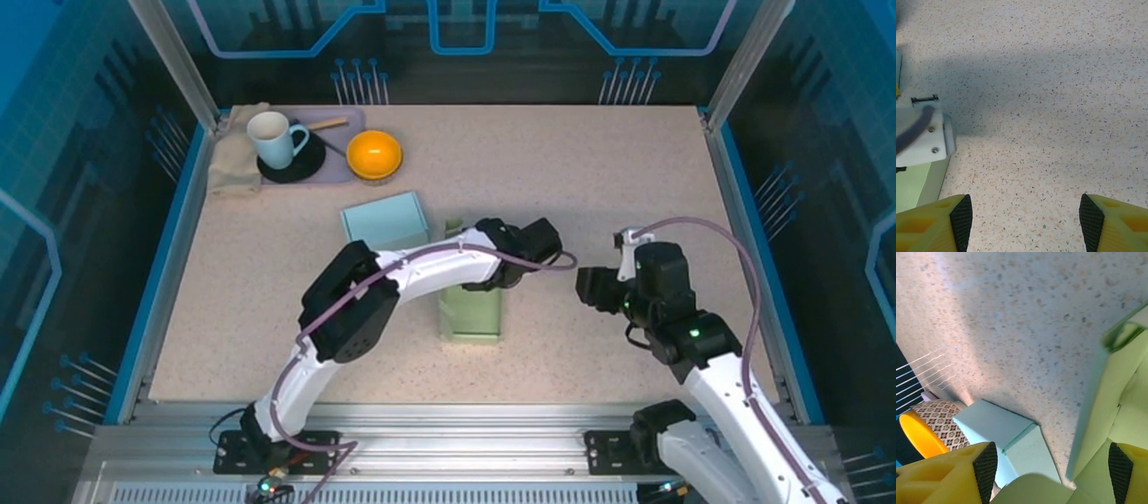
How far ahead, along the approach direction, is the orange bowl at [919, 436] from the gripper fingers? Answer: ~17.3cm
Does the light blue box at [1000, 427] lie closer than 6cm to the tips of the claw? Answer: no
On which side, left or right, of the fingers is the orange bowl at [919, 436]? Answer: left
